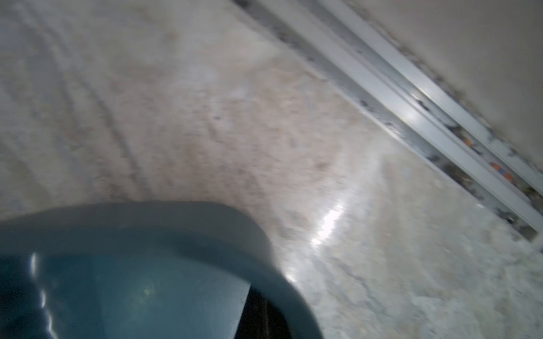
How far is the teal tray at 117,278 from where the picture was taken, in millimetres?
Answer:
about 118 mm
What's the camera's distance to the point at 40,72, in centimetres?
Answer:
about 9.8 cm
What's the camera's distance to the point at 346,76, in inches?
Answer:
about 4.6 in
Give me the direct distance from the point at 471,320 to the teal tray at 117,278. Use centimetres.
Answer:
about 24.4 cm
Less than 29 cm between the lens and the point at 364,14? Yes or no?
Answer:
yes
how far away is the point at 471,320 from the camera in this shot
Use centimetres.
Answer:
about 13.6 cm
